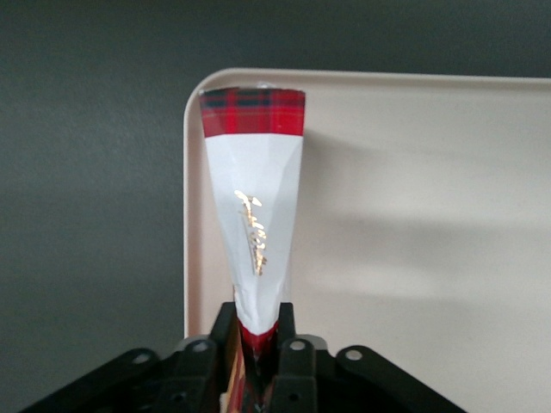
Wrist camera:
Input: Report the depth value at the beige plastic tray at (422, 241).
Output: 0.234 metres
